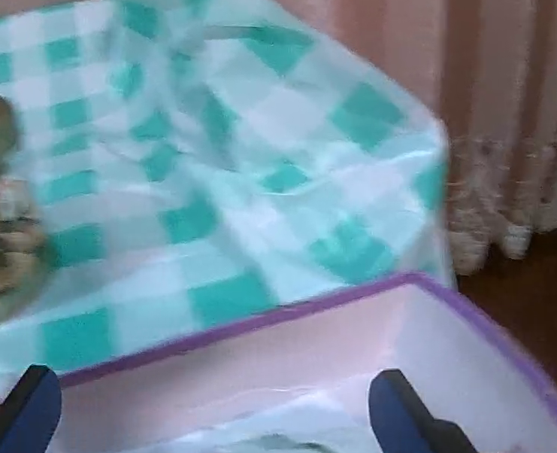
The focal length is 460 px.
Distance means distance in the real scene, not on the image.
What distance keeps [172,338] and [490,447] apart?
9.71 inches

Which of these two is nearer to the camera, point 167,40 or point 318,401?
point 318,401

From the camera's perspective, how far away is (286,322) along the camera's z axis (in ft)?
1.02

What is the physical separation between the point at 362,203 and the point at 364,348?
12.1 cm

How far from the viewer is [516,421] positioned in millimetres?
271

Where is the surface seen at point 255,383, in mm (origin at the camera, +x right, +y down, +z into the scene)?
(-16, 118, 336)

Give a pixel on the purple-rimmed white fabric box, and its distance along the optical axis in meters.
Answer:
(435,318), 0.334 meters

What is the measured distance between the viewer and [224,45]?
16.98 inches

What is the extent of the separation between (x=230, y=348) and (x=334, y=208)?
0.15 meters

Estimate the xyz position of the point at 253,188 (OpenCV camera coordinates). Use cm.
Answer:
(-2.1, -3.3, 40.2)

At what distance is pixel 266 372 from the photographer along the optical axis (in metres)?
0.33

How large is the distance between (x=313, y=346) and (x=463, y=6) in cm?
71.5

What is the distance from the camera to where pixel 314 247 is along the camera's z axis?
364 millimetres

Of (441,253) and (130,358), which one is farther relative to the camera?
(441,253)

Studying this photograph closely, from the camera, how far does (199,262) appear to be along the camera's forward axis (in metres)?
0.36

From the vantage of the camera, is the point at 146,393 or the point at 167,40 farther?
the point at 167,40

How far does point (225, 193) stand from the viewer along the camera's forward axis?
1.309ft

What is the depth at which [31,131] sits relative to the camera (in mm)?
597
